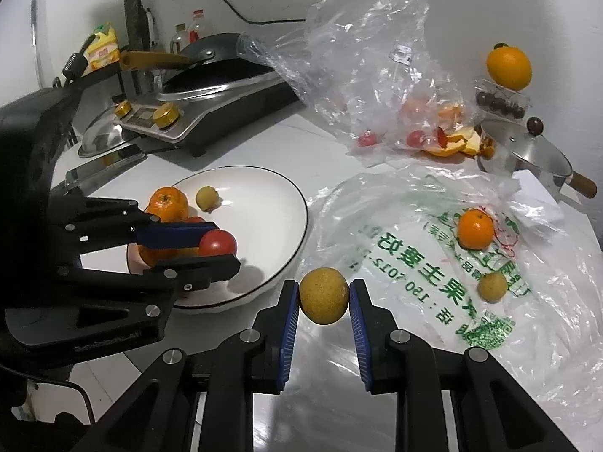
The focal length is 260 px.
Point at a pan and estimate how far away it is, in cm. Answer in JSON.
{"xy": [209, 82], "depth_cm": 38.4}
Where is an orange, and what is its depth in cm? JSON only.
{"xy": [508, 63], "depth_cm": 31.9}
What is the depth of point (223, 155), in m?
0.37
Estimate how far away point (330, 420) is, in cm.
12.6
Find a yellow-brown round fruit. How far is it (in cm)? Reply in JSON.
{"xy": [324, 296], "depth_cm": 11.0}
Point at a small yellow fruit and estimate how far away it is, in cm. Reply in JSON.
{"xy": [492, 287], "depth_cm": 17.7}
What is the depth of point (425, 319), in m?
0.18
